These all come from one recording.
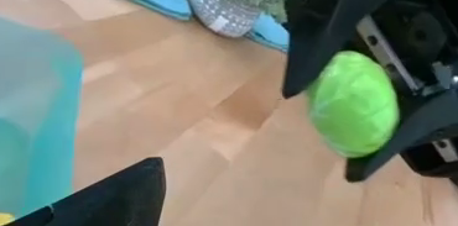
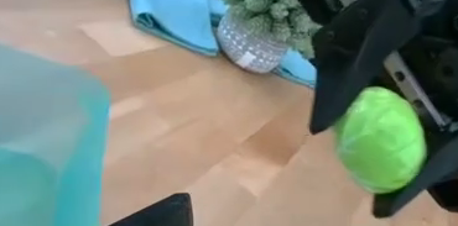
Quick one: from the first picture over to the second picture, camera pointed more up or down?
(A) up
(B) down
A
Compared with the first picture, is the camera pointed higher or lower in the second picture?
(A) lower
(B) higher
B
